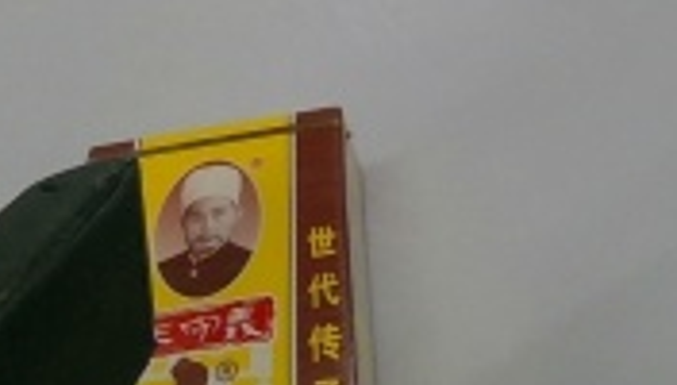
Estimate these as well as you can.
Question: Any idea how far the spot at [563, 383] is from the spot at [255, 9]?
Options: 29.4cm | 61.5cm | 14.1cm
Answer: 14.1cm

Question: Give me the direct distance from the spot at [413, 240] to the spot at [163, 90].
Options: 4.2cm | 8.8cm
Answer: 8.8cm

Question: How far are the spot at [640, 340] and the spot at [251, 71] from each other?
Options: 12.4cm | 27.2cm | 59.5cm
Answer: 12.4cm

Question: I need to know which of the spot at [255, 9] and the spot at [640, 340] is farther from the camera.
Options: the spot at [255, 9] | the spot at [640, 340]
Answer: the spot at [255, 9]

Question: Could you estimate how far the spot at [563, 383] is from the camera?
Options: 32.0cm | 8.3cm | 16.3cm
Answer: 16.3cm

